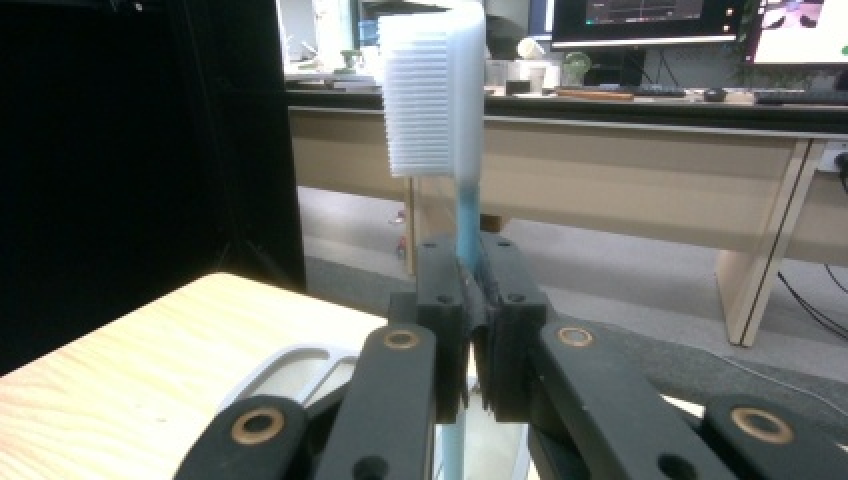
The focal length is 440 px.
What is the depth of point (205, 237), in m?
1.43
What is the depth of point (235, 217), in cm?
140.3
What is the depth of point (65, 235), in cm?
108.3
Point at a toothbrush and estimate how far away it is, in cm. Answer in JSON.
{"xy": [431, 43], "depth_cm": 8.2}
